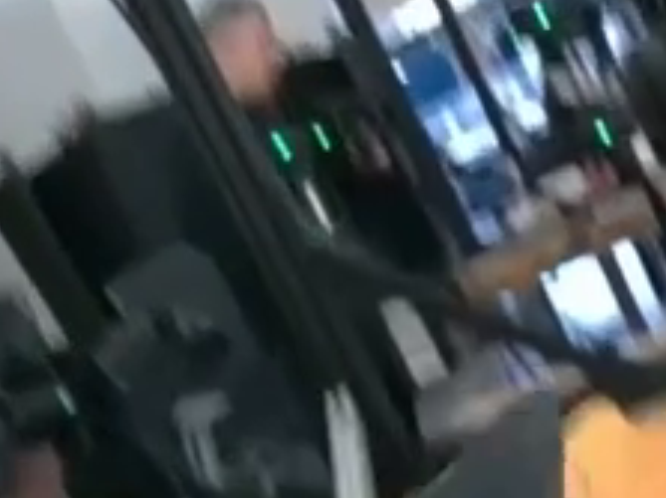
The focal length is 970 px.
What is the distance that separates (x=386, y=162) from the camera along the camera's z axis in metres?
2.594

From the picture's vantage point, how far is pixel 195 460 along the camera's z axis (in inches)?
36.28

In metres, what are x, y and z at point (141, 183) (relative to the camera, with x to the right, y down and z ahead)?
(-0.655, -0.232, 3.738)

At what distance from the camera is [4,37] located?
4254 mm

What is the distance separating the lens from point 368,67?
102.12 inches

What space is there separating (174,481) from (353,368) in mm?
212

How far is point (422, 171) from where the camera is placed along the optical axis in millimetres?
2554

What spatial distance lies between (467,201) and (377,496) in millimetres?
1714

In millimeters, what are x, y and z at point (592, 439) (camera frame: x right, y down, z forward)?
(151, 112, 553)

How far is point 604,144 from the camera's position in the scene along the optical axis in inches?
23.46

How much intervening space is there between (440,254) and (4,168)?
2167 mm

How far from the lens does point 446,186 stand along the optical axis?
98.76 inches

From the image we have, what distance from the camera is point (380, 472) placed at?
0.822 metres

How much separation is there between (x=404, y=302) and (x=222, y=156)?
7.66 inches

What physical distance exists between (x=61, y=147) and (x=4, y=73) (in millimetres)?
623

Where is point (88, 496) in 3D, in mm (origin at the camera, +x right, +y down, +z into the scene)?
(-210, 221, 926)

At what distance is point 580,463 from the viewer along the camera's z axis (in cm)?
53.6
